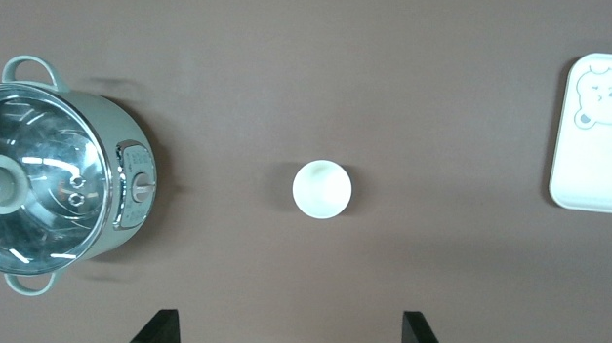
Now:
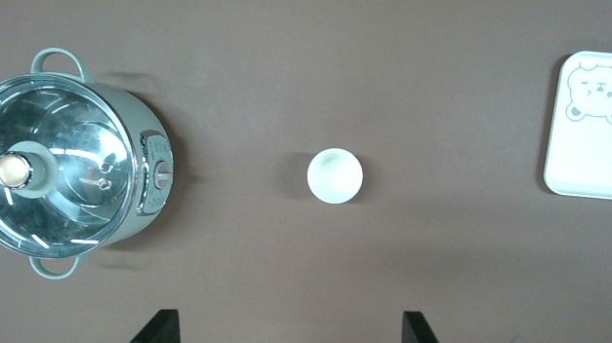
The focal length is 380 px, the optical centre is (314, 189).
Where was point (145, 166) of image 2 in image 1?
[122, 178]
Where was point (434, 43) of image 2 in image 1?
[432, 45]
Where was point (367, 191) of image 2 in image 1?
[359, 202]
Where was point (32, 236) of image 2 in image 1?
[10, 250]
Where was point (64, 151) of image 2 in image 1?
[43, 161]
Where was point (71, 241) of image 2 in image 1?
[51, 255]
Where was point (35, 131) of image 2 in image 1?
[12, 142]
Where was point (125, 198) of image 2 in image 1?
[101, 212]
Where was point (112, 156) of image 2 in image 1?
[93, 166]
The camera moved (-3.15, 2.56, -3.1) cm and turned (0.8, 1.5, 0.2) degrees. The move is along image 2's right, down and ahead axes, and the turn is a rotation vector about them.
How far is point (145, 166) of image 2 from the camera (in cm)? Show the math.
Same point in image 1: (122, 178)
Lens distortion: small
Corrected for the turn = (122, 178) rotated by (-0.8, -1.5, -0.2) degrees = (109, 184)
Shift in x = 109 - 145 = -36 px
Pixels from centre = 109 - 314 = -205 px
Depth = (focal length · move right - pixels from centre · move ahead) / shift = (380 · (-3.15) - (-205) · (-3.1)) / (-36) = (-1197 - 635.5) / (-36) = -1832.5 / (-36) = 50.9 cm
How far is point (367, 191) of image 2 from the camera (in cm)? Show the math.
Same point in image 1: (359, 202)
Lens distortion: small
Corrected for the turn = (359, 202) rotated by (-0.8, -1.5, -0.2) degrees = (349, 207)
Shift in x = 349 - 367 = -18 px
Pixels from centre = 349 - 314 = 35 px
Depth = (focal length · move right - pixels from centre · move ahead) / shift = (380 · (-3.15) - 35 · (-3.1)) / (-18) = (-1197 - (-108.5)) / (-18) = -1088.5 / (-18) = 60.5 cm
